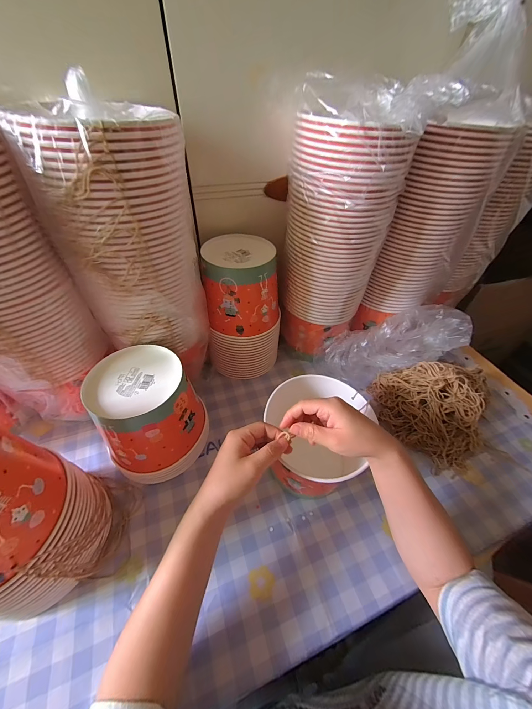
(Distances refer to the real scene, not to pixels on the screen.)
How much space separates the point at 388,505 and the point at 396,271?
40.0cm

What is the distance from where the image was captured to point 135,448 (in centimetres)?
36.5

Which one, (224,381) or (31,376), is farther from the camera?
(224,381)

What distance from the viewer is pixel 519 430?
54.4 cm

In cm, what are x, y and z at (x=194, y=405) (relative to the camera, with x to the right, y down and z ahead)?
(-11.5, 8.2, 42.6)

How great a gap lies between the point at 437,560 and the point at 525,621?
0.07 m

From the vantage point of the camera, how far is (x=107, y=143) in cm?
24.6

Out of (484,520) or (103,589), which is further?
(484,520)

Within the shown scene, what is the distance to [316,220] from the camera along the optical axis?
0.39 metres

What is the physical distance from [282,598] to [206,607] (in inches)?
3.90

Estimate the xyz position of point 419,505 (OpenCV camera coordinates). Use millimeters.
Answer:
(178, 175, 305)

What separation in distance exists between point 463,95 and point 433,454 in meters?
0.50

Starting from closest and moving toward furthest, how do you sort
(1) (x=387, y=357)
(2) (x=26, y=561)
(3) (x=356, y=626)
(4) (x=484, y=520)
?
(2) (x=26, y=561) → (3) (x=356, y=626) → (4) (x=484, y=520) → (1) (x=387, y=357)

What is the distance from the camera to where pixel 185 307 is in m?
0.40

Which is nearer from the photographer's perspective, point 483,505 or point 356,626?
point 356,626

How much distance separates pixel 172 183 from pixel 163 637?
0.46 m

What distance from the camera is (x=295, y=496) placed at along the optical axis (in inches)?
17.11

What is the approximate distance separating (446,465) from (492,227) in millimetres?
470

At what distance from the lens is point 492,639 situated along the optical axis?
9.67 inches

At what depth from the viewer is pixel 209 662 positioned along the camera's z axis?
0.31 metres

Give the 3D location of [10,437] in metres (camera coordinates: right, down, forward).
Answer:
(-0.256, 0.083, 0.264)

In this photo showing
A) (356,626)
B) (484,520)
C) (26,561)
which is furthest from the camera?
(484,520)

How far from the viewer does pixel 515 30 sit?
323 millimetres
